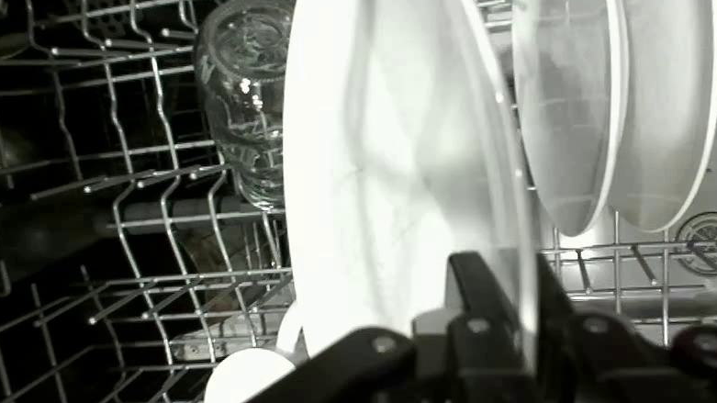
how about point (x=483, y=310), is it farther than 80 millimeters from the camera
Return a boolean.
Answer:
True
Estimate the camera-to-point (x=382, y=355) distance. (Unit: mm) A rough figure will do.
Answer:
Around 115 millimeters
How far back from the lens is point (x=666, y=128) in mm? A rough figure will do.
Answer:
Around 321 millimeters
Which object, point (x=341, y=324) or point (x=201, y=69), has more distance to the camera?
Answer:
Point (x=201, y=69)
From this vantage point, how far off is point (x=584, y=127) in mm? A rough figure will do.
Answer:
Around 343 millimeters
